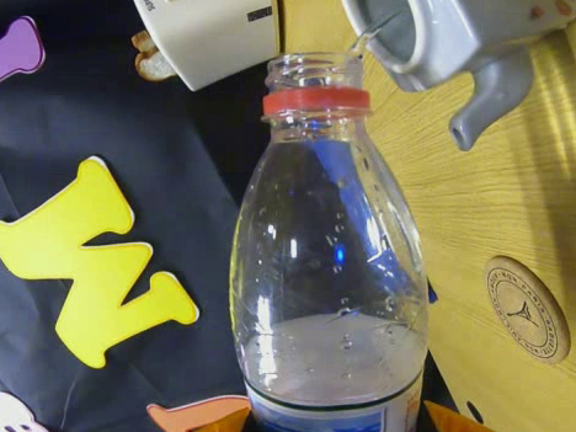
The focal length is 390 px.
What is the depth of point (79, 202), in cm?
56.8
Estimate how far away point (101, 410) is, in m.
0.66
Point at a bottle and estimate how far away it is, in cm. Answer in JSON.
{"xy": [324, 270], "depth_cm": 9.5}
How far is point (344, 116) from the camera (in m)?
0.10
